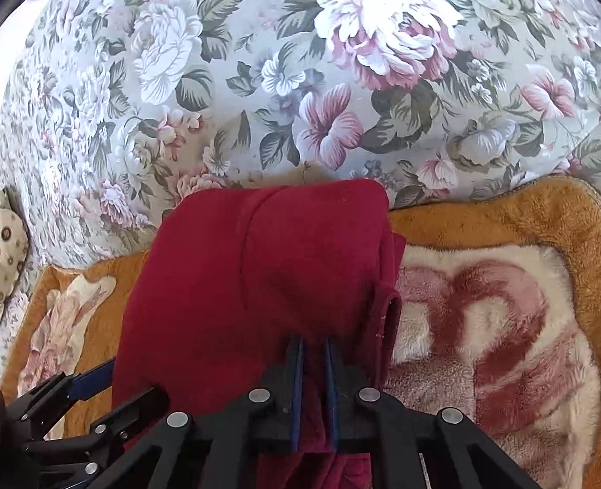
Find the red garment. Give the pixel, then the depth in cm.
[238, 290], 12.9cm
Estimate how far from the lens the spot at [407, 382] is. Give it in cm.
Around 12.7cm
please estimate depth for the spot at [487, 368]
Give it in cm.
Around 11.2cm
